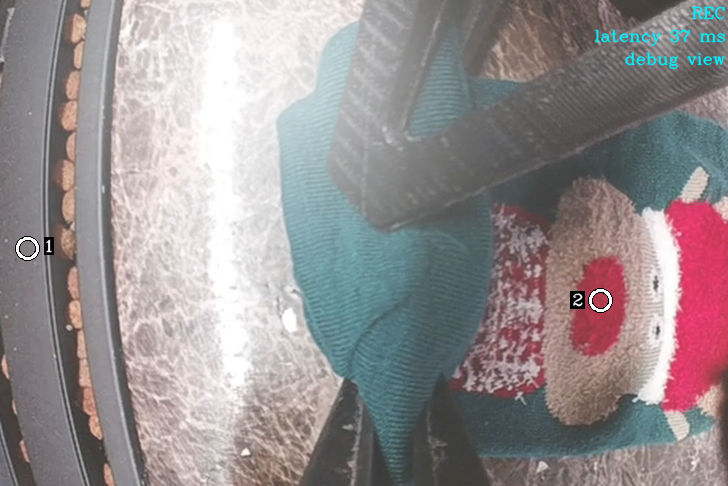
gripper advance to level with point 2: 1.9 centimetres.
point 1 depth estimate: 9.0 centimetres.
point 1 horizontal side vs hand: Left.
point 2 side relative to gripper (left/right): Right.
